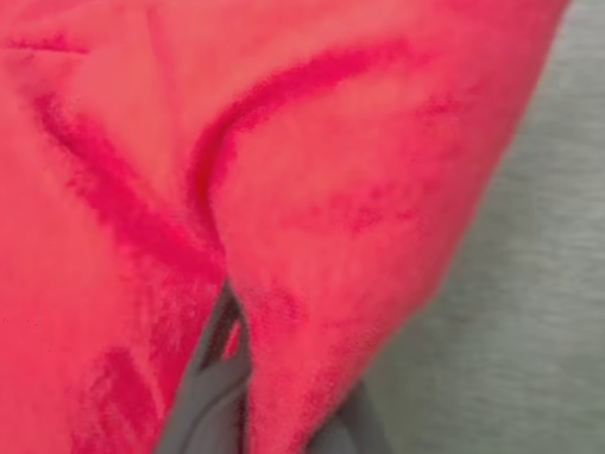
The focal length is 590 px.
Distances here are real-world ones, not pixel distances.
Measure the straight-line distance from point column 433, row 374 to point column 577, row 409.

Roughly 0.033 metres

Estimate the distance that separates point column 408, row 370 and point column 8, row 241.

Roughly 0.105 metres

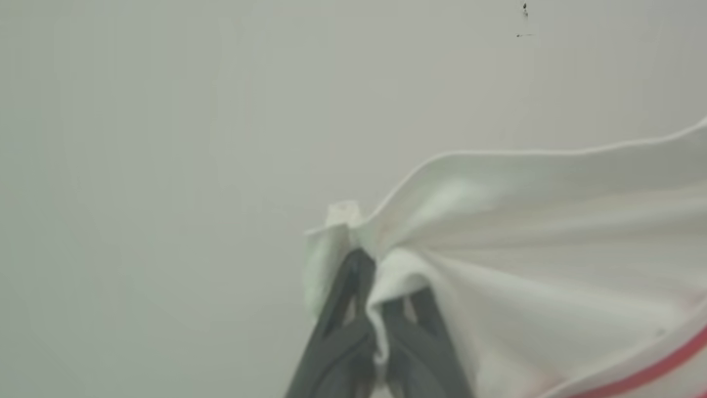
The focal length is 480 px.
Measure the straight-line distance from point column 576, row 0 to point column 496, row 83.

Roughly 0.086 metres

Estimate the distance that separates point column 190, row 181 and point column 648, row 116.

Roughly 0.363 metres

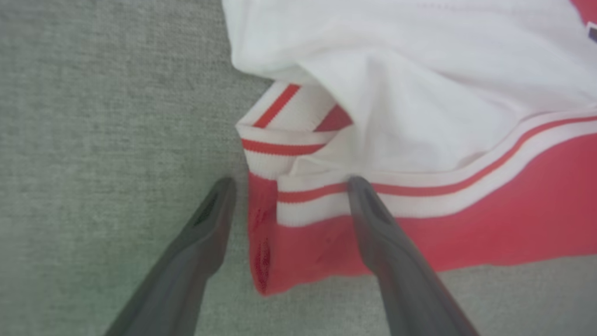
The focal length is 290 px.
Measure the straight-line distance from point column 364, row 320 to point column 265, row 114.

Roughly 0.100 metres

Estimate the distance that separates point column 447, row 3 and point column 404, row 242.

Roughly 0.095 metres

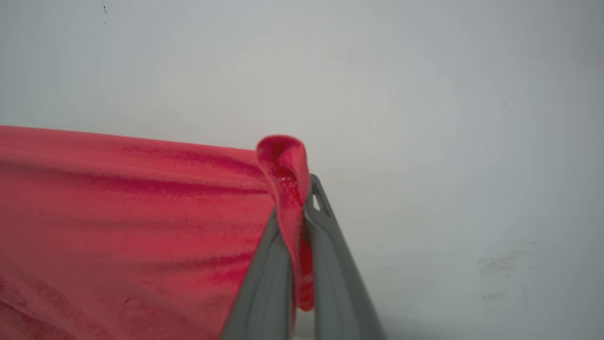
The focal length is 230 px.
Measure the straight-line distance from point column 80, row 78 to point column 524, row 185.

Roughly 0.727 metres

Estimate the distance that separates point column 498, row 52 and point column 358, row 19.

Roughly 0.182 metres

